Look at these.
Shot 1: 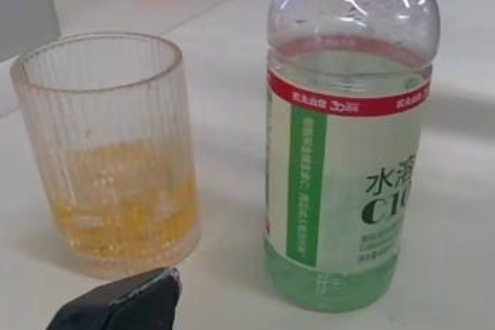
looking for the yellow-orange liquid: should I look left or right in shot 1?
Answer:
left
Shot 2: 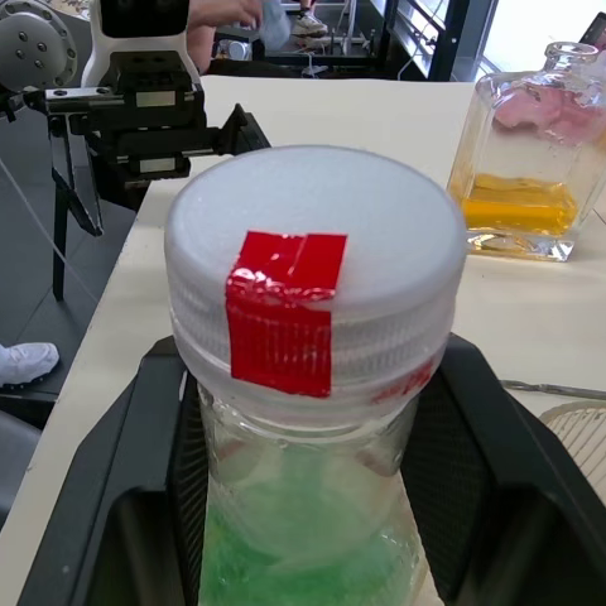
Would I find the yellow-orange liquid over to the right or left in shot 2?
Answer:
right
